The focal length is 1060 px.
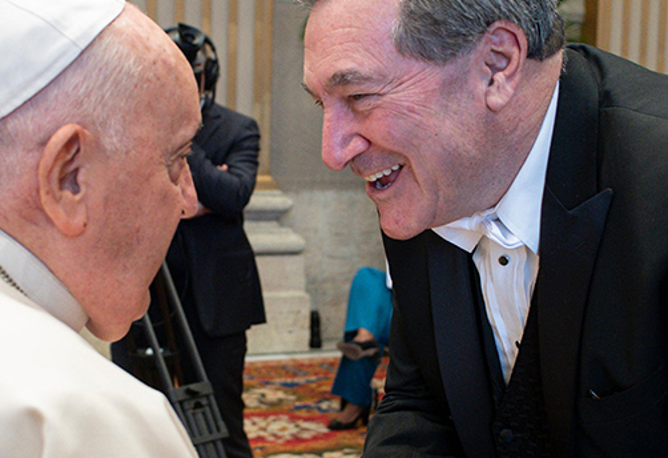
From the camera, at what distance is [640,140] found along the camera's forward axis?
4.57 feet

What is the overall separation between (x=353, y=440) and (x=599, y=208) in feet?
12.3

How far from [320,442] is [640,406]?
12.0 feet

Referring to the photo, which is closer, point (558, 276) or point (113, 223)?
point (113, 223)

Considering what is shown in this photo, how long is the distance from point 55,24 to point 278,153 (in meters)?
6.84

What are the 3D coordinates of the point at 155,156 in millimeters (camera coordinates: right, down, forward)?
(-177, -72, 1048)

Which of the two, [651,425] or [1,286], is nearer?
[1,286]

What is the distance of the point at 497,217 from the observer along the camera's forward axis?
60.3 inches

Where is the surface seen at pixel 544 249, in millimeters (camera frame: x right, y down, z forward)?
(276, 28, 1404)

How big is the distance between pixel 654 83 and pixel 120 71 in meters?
0.82

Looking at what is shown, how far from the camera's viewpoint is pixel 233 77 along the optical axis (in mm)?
7462

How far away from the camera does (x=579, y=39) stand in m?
8.69

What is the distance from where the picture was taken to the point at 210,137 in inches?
159

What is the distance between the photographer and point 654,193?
133cm

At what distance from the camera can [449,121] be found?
1469 millimetres

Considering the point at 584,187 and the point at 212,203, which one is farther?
the point at 212,203

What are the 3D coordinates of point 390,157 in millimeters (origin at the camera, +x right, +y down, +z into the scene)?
(81, -102, 1544)

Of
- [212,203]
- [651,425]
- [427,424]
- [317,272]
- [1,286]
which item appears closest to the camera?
[1,286]

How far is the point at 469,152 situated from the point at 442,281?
0.21 meters

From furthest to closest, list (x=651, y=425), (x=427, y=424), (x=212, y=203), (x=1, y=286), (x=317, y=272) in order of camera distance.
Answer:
(x=317, y=272) → (x=212, y=203) → (x=427, y=424) → (x=651, y=425) → (x=1, y=286)

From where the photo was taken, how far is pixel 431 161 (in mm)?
1495

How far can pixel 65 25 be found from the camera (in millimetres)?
1004

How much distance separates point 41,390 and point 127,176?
27 centimetres
